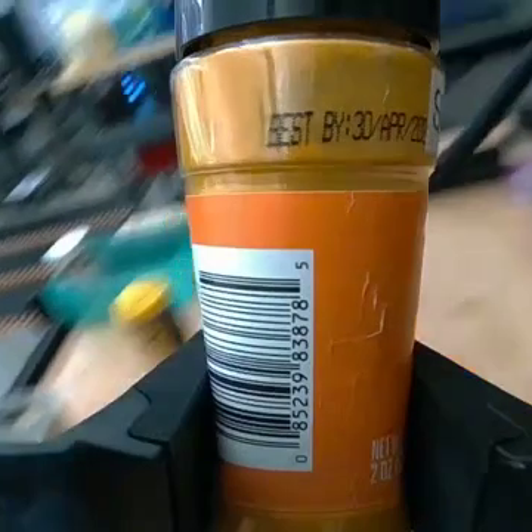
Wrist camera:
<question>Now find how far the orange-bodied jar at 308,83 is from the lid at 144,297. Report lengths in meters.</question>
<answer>0.371 m</answer>
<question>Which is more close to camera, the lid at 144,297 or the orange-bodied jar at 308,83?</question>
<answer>the orange-bodied jar</answer>
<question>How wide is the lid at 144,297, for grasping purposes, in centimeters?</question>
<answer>5.0 cm</answer>
